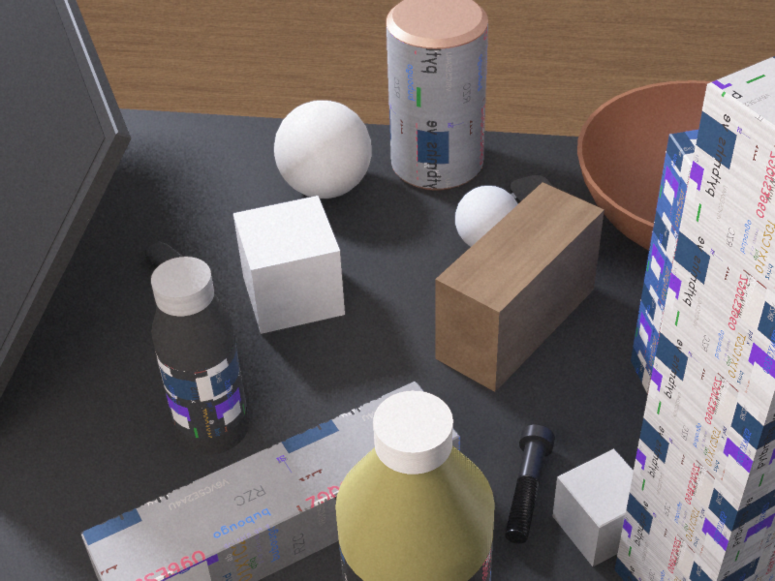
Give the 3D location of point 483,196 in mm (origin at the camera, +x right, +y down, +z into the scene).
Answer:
(62, -60, 738)

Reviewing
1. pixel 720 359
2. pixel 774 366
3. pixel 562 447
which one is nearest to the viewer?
pixel 774 366

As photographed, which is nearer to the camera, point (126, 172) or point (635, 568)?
point (635, 568)

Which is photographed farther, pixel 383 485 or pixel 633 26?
pixel 633 26

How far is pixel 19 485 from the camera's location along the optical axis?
0.64 meters

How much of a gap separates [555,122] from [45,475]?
1815mm

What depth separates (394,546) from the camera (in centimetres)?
44.8

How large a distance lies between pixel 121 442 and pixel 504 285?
23.4cm

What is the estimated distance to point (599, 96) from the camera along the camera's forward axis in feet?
7.82

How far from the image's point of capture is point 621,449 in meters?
0.64

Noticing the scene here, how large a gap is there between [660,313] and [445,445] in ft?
0.78

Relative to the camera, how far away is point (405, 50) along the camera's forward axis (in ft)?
2.42

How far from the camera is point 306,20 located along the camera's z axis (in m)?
2.63

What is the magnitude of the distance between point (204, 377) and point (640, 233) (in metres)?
0.28

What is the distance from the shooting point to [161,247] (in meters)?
0.76

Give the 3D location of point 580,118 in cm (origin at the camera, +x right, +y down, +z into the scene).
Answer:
(38.9, -34.6, 232.8)

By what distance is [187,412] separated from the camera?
24.56 inches

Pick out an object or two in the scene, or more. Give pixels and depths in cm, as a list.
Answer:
- bolt (528,480): 61.1 cm
- cube (290,263): 68.3 cm
